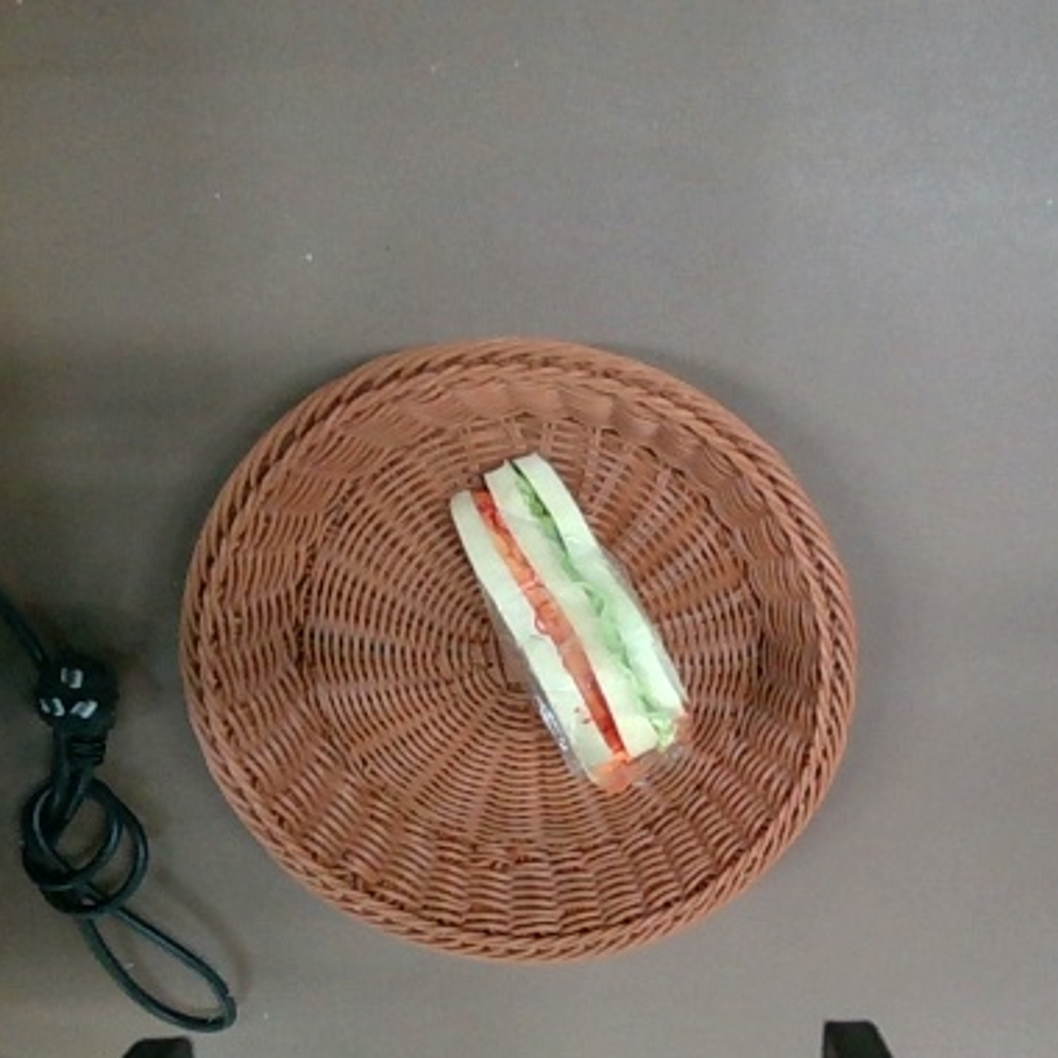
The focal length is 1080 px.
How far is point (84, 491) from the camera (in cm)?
49.1
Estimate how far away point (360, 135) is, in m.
0.44
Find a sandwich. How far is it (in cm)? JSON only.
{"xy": [605, 680], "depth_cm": 41.3}
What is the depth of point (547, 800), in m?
0.54
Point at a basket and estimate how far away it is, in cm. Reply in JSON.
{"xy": [377, 744], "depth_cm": 52.9}
